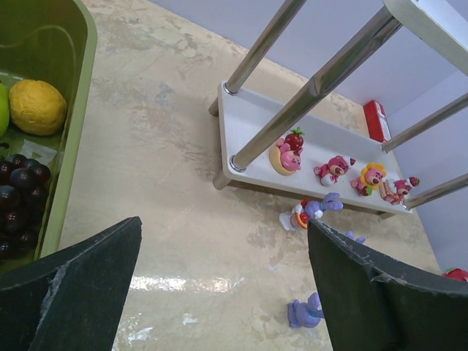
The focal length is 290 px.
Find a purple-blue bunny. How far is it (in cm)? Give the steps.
Position in the image: (304, 314)
Edges: (301, 302), (308, 327)
Size in pixels = sqrt((308 - 301)**2 + (327 - 302)**2) = 26 px
Physical size ~ 3.5 cm
Distance = focal length * physical size / size in pixels = 290 * 3.5 / 26 = 39.0 cm
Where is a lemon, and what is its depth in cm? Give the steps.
Position in the image: (38, 105)
Edges: (37, 80), (37, 134)
Size in pixels = 134 - 80 = 54 px
Physical size ~ 6.1 cm
Distance = focal length * physical size / size in pixels = 290 * 6.1 / 54 = 32.8 cm
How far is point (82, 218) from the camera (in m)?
0.348
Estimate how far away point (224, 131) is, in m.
0.455
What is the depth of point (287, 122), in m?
0.348
